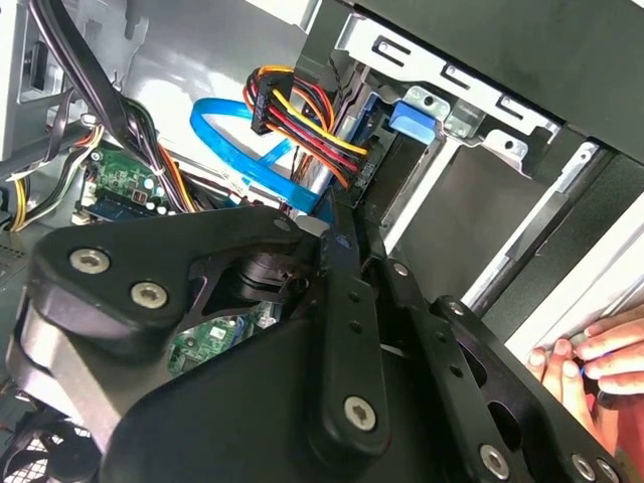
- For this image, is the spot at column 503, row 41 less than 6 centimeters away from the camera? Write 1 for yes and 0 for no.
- 0
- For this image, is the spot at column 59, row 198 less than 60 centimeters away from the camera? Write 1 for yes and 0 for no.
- 1
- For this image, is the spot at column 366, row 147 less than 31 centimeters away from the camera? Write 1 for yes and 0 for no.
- 1
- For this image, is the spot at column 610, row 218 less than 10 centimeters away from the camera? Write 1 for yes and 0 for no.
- 0
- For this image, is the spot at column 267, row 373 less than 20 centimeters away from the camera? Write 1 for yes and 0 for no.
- 1
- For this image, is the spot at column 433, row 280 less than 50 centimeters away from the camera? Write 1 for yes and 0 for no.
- 1
